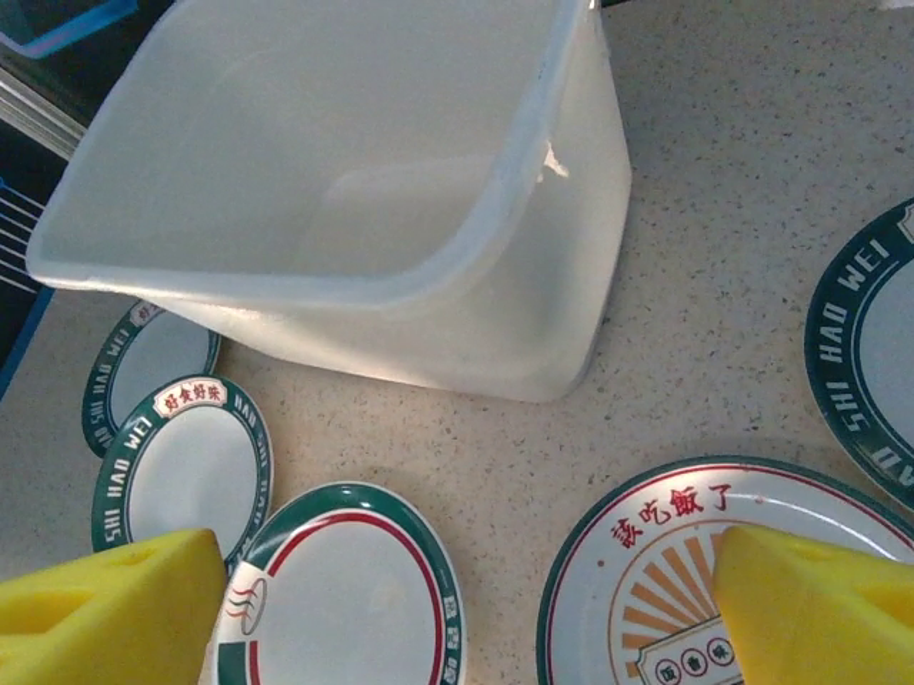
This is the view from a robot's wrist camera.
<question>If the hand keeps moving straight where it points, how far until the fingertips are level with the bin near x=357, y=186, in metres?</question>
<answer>0.420 m</answer>
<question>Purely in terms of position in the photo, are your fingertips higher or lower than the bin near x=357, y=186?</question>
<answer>Lower</answer>
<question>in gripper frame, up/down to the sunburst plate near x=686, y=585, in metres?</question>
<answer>0.144 m down</answer>
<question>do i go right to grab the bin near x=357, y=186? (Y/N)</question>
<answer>N</answer>
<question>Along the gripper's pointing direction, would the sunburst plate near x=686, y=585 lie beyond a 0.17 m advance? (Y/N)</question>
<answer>N</answer>
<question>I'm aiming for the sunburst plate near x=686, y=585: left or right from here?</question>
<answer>Right</answer>
